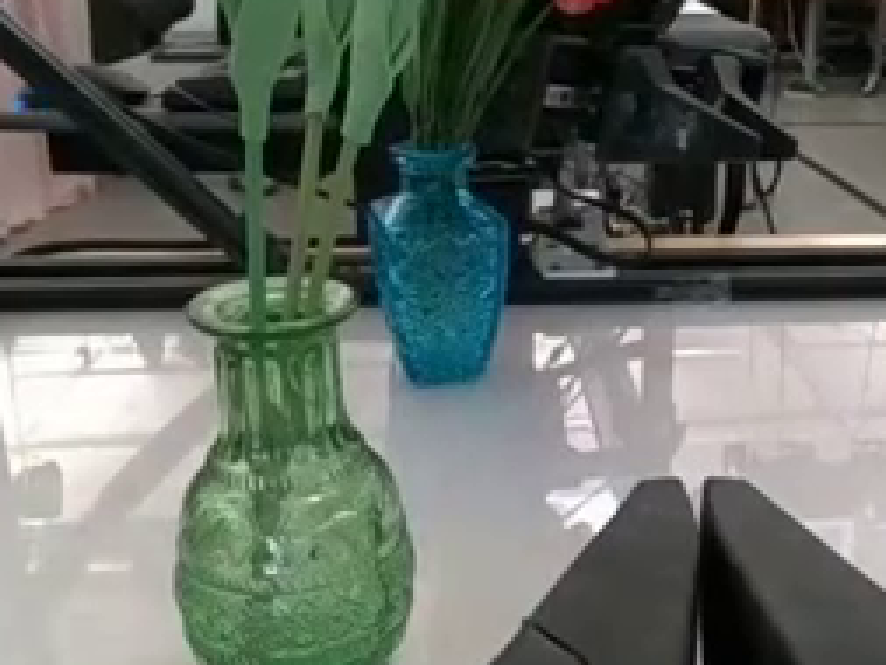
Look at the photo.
**Question:** Turn the image a quarter turn anticlockwise: which of the small blue vase seen at (x=439, y=229) or the green vase seen at (x=288, y=523) is then nearer the left-hand edge?
**Answer:** the small blue vase

**Question:** Moving the green vase seen at (x=288, y=523) away from the photo's centre by pulling: which side is the puller on, left or right?
**Answer:** left

